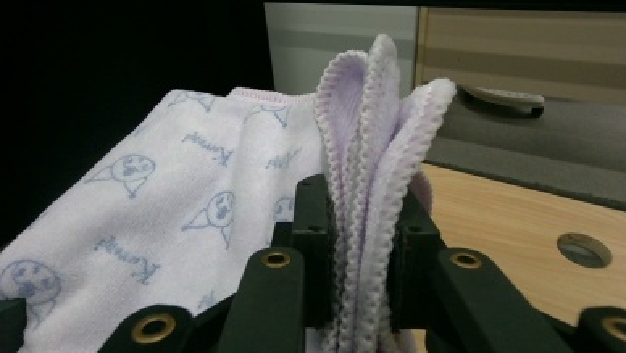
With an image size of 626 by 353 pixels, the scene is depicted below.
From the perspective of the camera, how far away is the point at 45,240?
126 millimetres

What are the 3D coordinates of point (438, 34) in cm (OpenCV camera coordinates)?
(45.6, -51.7, 127.3)

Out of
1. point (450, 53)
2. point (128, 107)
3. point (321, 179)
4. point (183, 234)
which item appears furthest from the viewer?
point (450, 53)

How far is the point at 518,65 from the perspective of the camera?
119.8cm

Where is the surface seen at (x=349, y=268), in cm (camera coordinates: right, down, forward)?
(0.8, 2.1, 8.1)

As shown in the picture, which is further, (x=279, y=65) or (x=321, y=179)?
(x=279, y=65)

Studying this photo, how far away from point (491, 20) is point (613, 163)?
755 mm

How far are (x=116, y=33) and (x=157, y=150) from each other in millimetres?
1089

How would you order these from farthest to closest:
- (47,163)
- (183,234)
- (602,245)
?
1. (47,163)
2. (602,245)
3. (183,234)

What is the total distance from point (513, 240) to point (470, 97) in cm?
167.8

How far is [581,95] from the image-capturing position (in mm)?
1153

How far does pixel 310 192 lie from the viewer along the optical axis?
0.316 ft

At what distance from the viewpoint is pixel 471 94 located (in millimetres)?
1767

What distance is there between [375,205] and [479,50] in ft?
4.480

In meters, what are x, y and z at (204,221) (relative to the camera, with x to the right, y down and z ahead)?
(-0.048, 0.020, 0.155)

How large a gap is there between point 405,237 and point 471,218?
38.5 cm

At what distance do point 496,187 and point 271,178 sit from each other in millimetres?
397

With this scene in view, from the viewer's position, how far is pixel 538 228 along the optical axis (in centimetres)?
39.6

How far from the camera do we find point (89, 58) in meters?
1.018

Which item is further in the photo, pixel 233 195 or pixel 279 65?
pixel 279 65

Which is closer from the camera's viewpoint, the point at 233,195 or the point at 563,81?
the point at 233,195

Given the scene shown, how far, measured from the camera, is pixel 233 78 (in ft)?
4.561

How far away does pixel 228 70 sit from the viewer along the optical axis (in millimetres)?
1363
